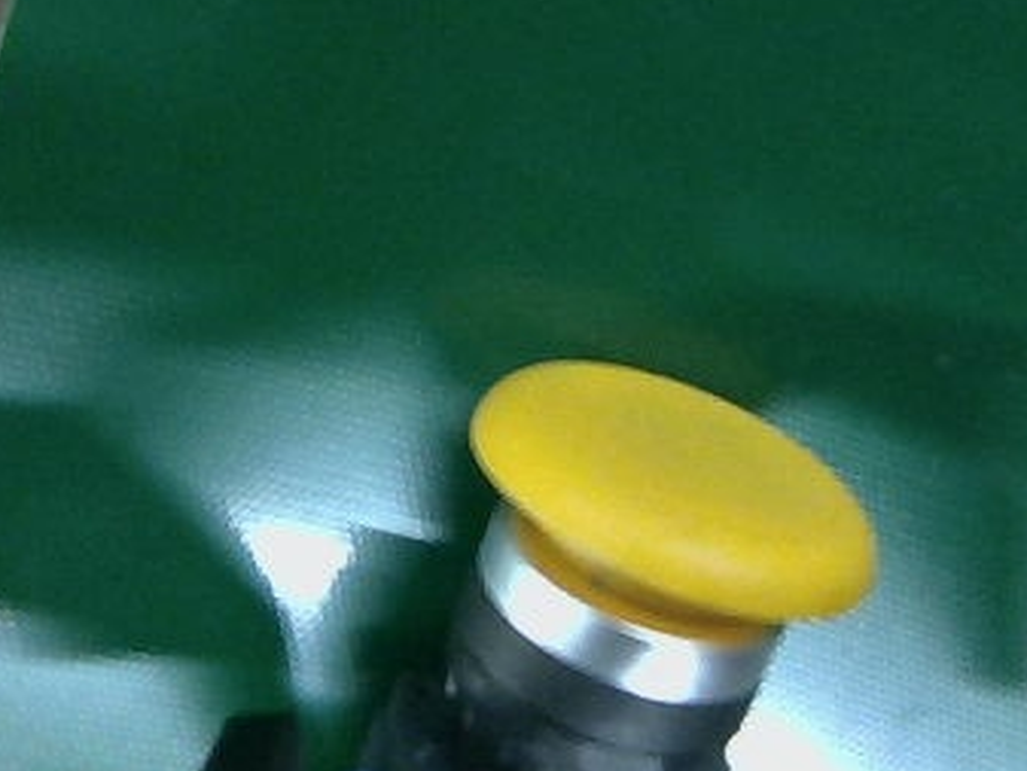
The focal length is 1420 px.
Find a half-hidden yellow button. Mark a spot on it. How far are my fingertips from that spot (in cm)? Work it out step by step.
Where the fingertips would meet: at (677, 754), depth ≈ 16.0 cm
Half-hidden yellow button: at (699, 510), depth ≈ 11.9 cm
Forward = object depth - fingertip depth = 11.9 - 16.0 = -4.1 cm
Right of the fingertips ≈ -0.1 cm
Down from the fingertips ≈ -3.5 cm
Total distance = √(forward² + right² + down²) = √((-4.1)² + (-0.1)² + (-3.5)²) = 5.4 cm
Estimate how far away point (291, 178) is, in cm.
13.4
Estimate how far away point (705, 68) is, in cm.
13.8
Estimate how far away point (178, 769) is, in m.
0.146
